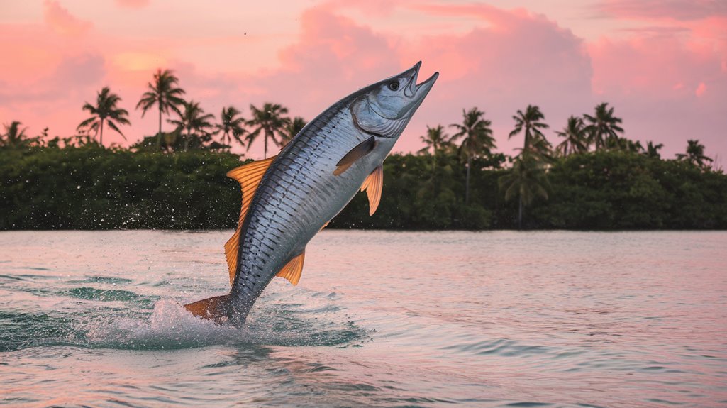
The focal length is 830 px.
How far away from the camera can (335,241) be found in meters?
47.0

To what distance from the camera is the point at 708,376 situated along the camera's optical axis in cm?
817

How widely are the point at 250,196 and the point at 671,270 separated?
21.6 m

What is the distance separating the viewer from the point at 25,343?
29.6ft

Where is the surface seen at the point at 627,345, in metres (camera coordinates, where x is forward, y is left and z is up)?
(10.23, -3.25, -1.74)

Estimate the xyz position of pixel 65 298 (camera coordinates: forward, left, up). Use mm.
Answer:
(13906, 4992, -1581)

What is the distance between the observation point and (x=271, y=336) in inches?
392

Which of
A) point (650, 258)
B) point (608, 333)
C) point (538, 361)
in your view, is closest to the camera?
point (538, 361)

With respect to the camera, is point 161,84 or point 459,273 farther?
point 161,84

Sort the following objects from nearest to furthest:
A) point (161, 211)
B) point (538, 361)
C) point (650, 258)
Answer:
point (538, 361)
point (650, 258)
point (161, 211)

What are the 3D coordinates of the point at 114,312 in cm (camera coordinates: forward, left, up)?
(1257, 377, -164)

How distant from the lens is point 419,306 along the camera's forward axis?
14453mm

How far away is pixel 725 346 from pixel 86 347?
7.57 metres

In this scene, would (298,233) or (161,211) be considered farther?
(161,211)

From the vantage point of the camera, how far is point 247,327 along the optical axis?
407 inches

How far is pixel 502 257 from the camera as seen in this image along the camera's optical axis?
33156mm

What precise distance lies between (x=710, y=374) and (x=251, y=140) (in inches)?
2875

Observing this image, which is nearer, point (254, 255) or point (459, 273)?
point (254, 255)

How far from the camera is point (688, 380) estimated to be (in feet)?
26.0

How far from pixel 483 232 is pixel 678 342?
66863mm

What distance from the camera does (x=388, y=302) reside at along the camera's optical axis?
599 inches

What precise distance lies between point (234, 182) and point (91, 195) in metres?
11.6

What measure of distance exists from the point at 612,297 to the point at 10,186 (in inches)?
2339
